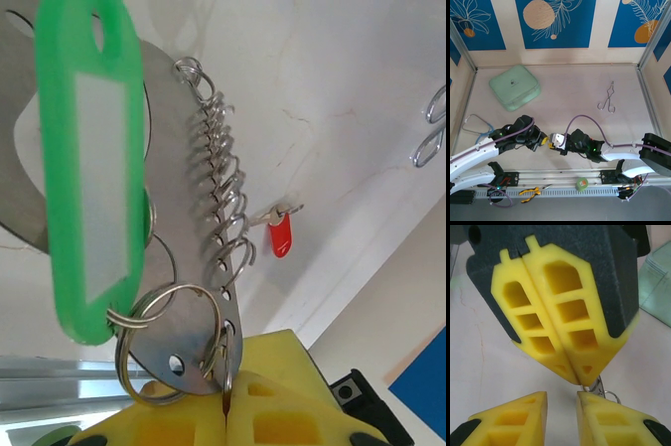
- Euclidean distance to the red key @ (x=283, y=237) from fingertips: 25.1 cm
